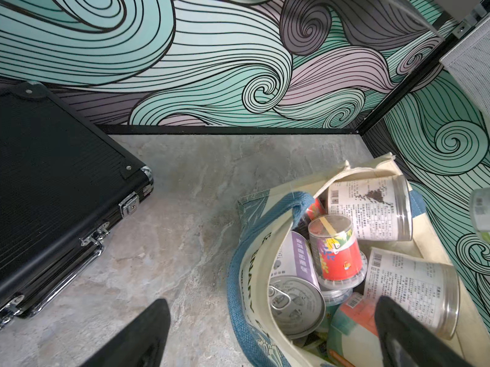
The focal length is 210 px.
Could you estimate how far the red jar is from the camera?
242 mm.

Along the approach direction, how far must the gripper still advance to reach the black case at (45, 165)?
174 mm.

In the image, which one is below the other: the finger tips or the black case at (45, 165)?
The finger tips.

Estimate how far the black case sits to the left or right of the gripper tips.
Left 278 mm.

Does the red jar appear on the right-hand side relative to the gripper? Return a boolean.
True

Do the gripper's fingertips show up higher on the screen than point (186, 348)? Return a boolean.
True.

